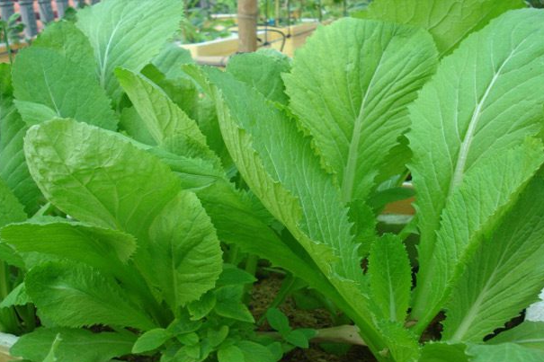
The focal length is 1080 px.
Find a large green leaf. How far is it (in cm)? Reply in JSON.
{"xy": [293, 190], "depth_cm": 79.4}
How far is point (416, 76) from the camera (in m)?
0.923
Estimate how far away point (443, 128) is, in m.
0.888
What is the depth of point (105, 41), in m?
1.064
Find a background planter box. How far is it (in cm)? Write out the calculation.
Location: (263, 36)
Opposite edges: (182, 47), (314, 30)
Size in pixels = sqrt((314 - 182)**2 + (47 - 30)**2) = 133 px
True size ~ 52.8 cm
Distance = focal length * true size / size in pixels = 1080 * 52.8 / 133 = 428.8 cm
